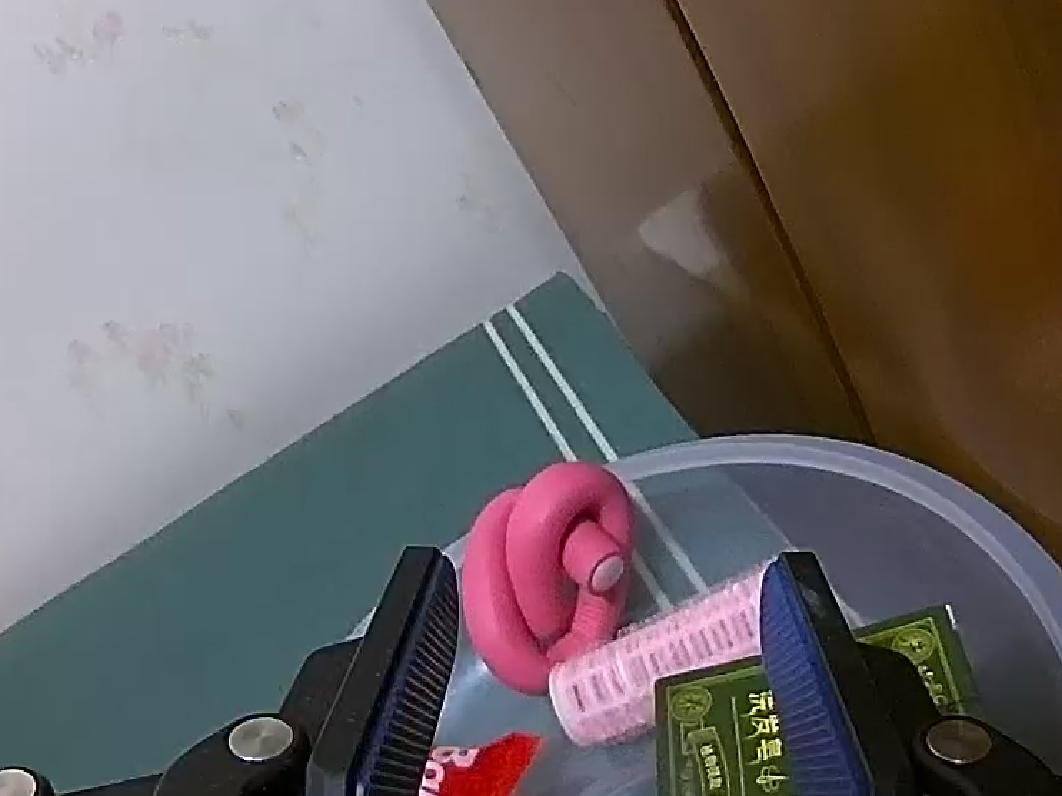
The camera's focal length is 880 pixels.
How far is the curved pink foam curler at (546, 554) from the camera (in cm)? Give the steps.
Actual size ~ 6.5 cm
Opposite edges: (527, 694), (560, 463)
Size in pixels = sqrt((560 - 527)**2 + (694 - 463)**2) = 233 px
Distance from the camera = focal length * actual size / size in pixels = 880 * 6.5 / 233 = 24.5 cm
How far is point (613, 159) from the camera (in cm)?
35.0
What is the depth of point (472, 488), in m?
0.314
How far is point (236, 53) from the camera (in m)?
0.537
